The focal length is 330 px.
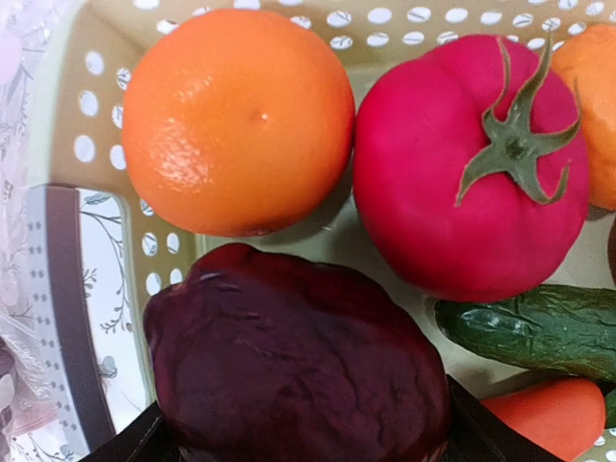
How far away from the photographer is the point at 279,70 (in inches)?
2.81

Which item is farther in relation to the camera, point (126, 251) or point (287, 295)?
point (126, 251)

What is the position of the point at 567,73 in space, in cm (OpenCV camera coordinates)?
(8.9, -5.4, 8.0)

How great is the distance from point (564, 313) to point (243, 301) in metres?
0.110

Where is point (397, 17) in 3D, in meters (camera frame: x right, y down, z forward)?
(0.032, -0.077, 0.099)

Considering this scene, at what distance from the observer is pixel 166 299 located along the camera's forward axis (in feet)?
0.226

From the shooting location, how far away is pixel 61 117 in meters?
0.069

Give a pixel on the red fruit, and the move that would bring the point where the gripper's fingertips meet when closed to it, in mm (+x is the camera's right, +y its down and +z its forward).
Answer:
[472,164], offset (36, -67, -25)

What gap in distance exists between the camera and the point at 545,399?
94 mm

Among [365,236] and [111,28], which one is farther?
[365,236]

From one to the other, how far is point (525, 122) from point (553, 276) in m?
0.096

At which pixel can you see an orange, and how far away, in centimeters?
(239, 119), 7.1 centimeters

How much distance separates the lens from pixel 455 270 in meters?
0.076

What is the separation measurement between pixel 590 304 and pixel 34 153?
18.8cm

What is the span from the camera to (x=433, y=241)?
76mm

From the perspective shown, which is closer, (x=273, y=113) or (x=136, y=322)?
(x=273, y=113)

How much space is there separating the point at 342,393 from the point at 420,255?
1.59 inches

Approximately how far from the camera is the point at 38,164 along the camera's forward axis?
0.066 meters

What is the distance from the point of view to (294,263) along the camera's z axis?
0.078 metres
